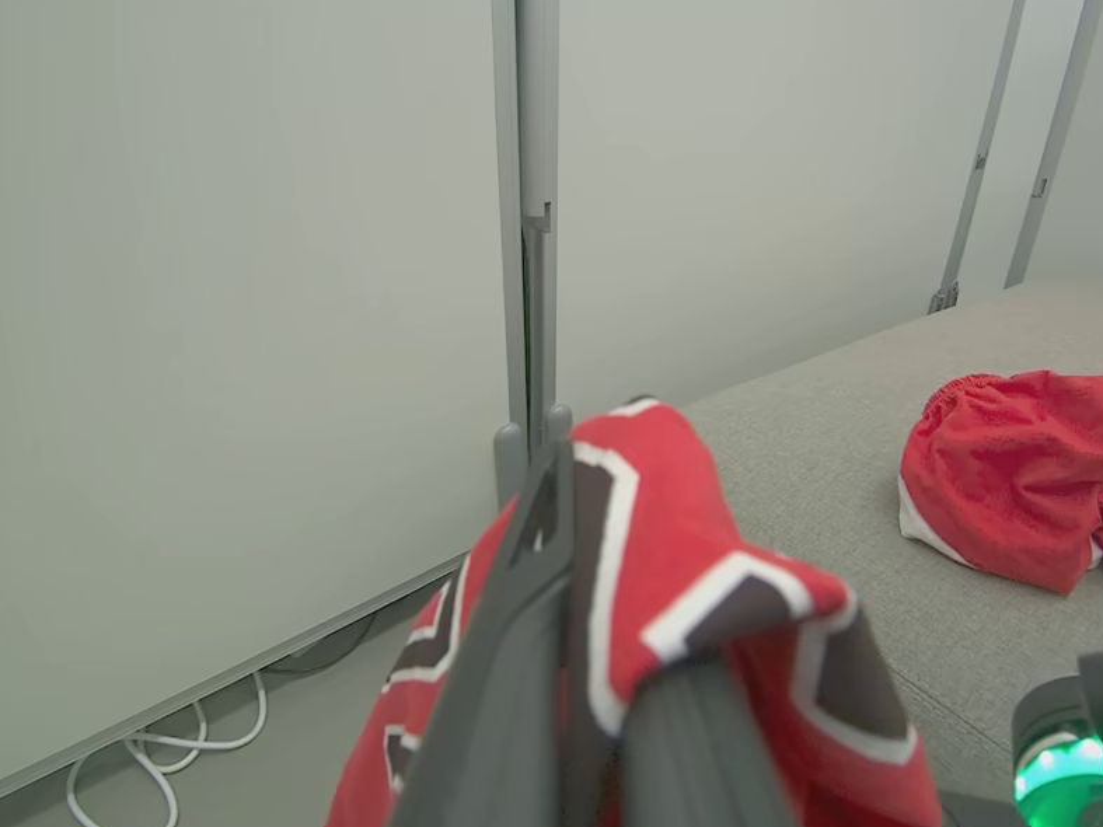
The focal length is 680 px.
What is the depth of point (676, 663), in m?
0.064
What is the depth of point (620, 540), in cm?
7.1
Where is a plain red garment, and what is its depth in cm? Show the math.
Position in the image: (1040, 468)
Edge pixels: (1044, 589), (1064, 376)
Size in pixels = √((1064 - 1044)² + (589 - 376)²) = 214 px
Actual size ≈ 13.3 cm
Distance from the camera = focal length · actual size / size in pixels = 680 · 13.3 / 214 = 42.3 cm
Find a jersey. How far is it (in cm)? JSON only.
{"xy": [690, 603], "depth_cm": 6.6}
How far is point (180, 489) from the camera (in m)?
0.611
